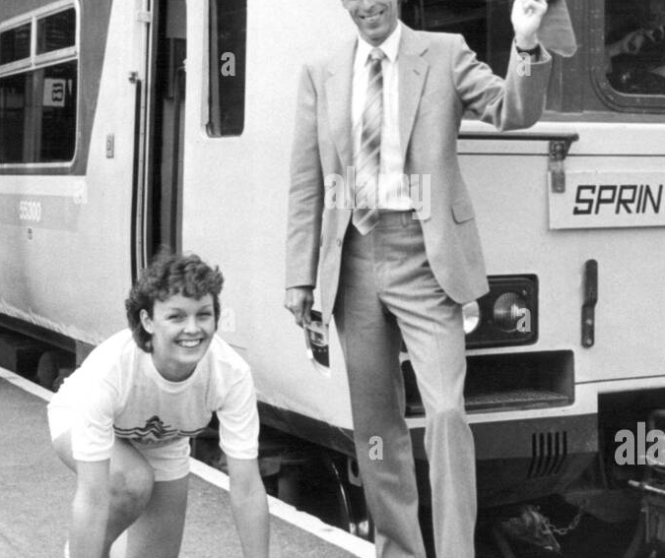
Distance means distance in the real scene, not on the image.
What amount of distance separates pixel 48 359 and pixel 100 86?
9.45ft

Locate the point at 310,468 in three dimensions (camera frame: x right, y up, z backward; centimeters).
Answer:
(-8, -74, -563)

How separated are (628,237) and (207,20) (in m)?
1.87

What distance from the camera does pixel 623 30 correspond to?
4.89 meters

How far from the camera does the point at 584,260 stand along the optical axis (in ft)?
15.5

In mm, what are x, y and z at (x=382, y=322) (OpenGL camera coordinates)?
(148, -127, -4206)

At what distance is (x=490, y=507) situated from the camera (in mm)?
4892

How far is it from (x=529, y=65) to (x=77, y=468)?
1.58 meters

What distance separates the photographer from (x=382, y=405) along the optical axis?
4.24 m

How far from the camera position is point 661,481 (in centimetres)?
475

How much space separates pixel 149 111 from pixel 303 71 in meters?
2.19

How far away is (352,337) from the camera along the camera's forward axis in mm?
4245

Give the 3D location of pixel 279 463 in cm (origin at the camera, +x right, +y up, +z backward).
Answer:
(-20, -70, -547)

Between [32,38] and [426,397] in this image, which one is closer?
[426,397]

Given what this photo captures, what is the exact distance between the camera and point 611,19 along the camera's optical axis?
16.0ft

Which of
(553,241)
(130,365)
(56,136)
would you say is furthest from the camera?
(56,136)

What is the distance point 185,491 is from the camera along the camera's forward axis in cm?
417

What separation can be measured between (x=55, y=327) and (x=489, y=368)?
3.75 m

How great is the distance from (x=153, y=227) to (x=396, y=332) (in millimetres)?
2548

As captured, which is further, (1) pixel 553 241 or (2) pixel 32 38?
(2) pixel 32 38

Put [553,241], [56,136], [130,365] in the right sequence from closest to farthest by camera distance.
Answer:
[130,365] → [553,241] → [56,136]

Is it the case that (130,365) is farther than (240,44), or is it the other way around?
(240,44)

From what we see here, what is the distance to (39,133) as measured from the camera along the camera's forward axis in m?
8.06
